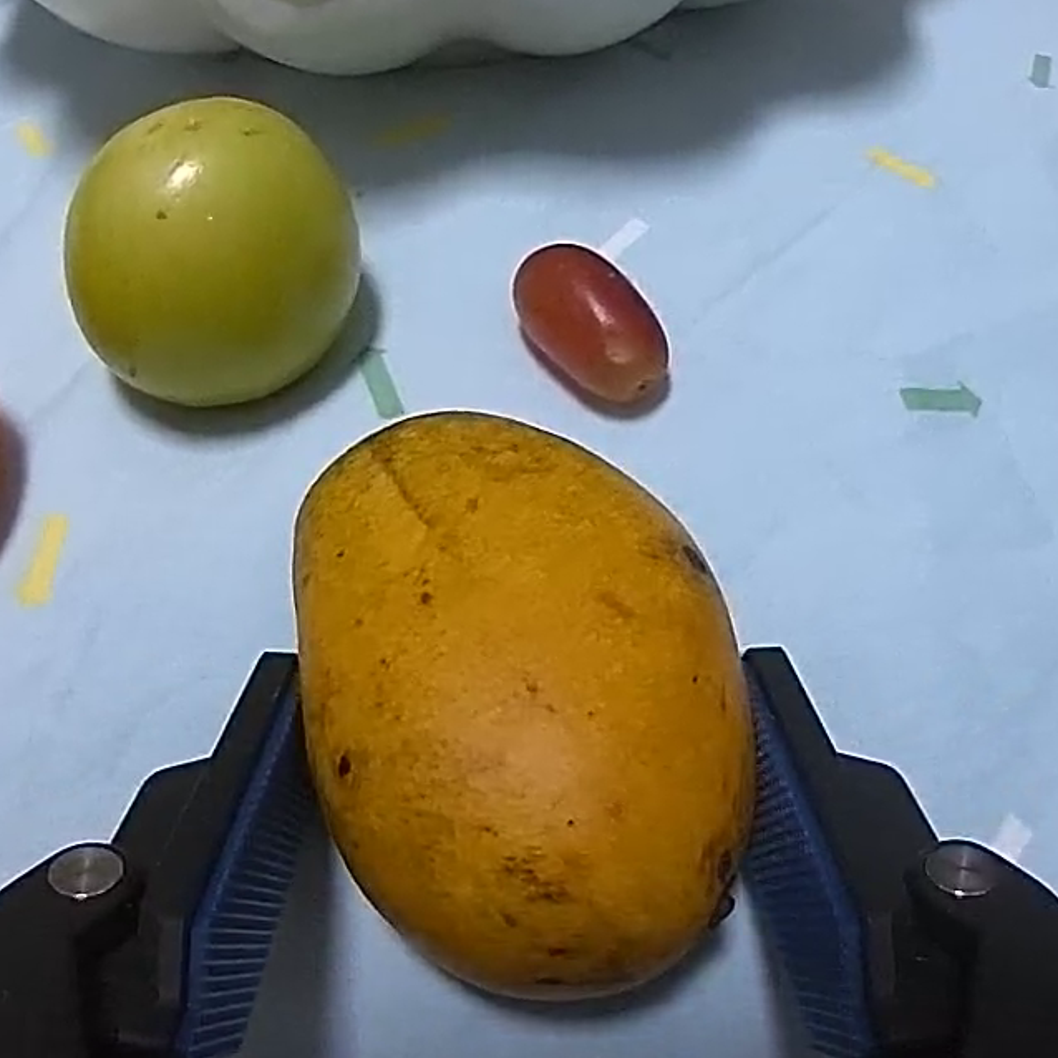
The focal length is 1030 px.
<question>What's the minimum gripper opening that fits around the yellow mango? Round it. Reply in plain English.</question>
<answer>Best guess: 0.05 meters.</answer>
